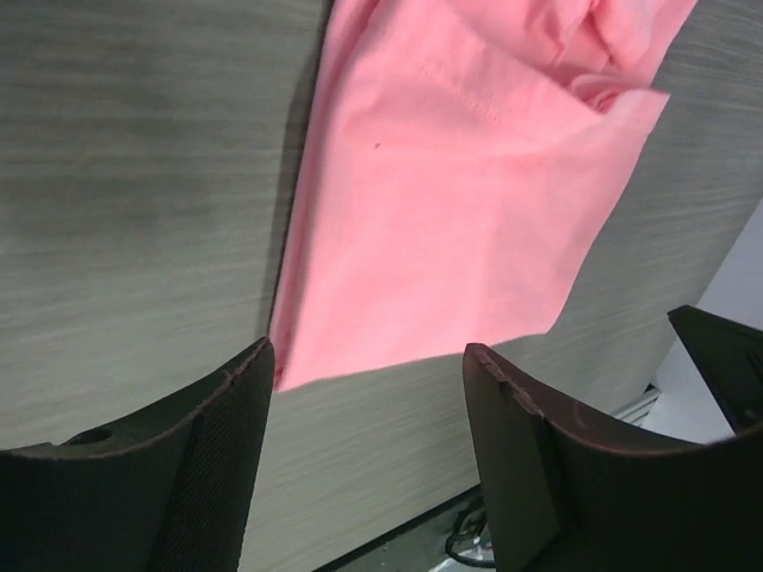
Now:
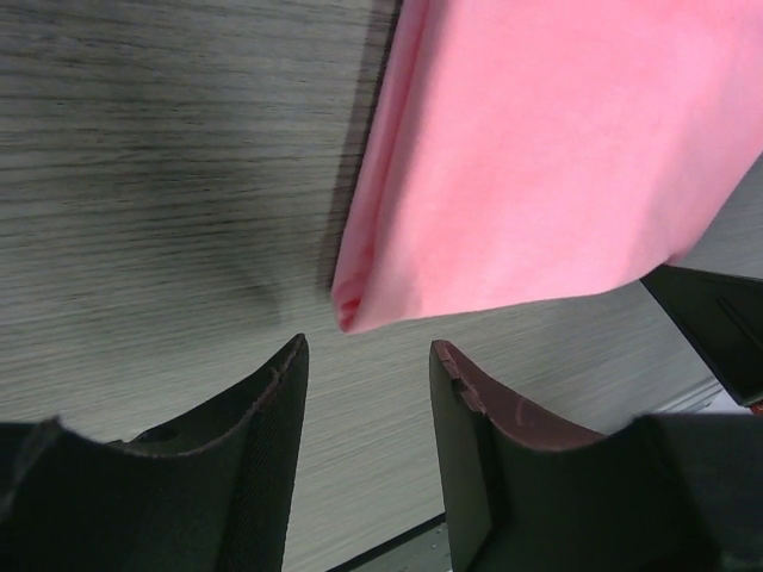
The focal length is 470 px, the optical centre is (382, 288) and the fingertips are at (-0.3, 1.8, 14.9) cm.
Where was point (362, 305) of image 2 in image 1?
[284, 372]
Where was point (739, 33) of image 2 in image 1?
[547, 175]
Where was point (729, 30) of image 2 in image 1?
[539, 170]
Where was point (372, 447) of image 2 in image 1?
[312, 475]
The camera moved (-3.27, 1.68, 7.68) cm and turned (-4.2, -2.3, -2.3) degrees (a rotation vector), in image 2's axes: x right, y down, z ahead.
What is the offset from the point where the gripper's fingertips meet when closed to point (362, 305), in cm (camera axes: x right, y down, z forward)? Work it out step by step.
Same point in image 1: (284, 372)
Lens distortion: small
Without the rotation = (284, 372) rotated by (4.2, 2.3, 2.3) degrees = (302, 333)
Parallax in x = 302 − 362 = -60 px
Pixels from centre = 302 − 382 = -80 px
Depth = (focal length × move right − pixels from centre × move ahead) / parallax = (470 × (-3.27) − (-80) × 7.68) / (-60) = (-1536.9 − (-614.4)) / (-60) = -922.5 / (-60) = 15.4 cm
Right of the camera = (x − centre x) × depth / focal length = (362 − 382) × 15.4 / 470 = -0.7 cm
Down from the camera = (y − centre y) × depth / focal length = (305 − 288) × 15.4 / 470 = 0.6 cm
Offset = (right, down, depth) − fingertips = (-0.7, 0.6, 15.4) − (-0.3, 1.8, 14.9) = (-0.4, -1.2, 0.5) cm
Between the fingers? maybe
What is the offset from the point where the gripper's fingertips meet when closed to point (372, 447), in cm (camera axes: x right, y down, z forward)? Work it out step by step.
Same point in image 1: (312, 475)
Lens distortion: small
Without the rotation = (312, 475) rotated by (4.2, 2.3, 2.3) degrees = (326, 433)
Parallax in x = 326 − 372 = -46 px
Pixels from centre = 326 − 382 = -56 px
Depth = (focal length × move right − pixels from centre × move ahead) / parallax = (470 × (-3.27) − (-56) × 7.68) / (-46) = (-1536.9 − (-430.08)) / (-46) = -1106.82 / (-46) = 24.1 cm
Right of the camera = (x − centre x) × depth / focal length = (372 − 382) × 24.1 / 470 = -0.5 cm
Down from the camera = (y − centre y) × depth / focal length = (447 − 288) × 24.1 / 470 = 8.2 cm
Offset = (right, down, depth) − fingertips = (-0.5, 8.2, 24.1) − (-0.3, 1.8, 14.9) = (-0.2, 6.4, 9.2) cm
Between the fingers? no
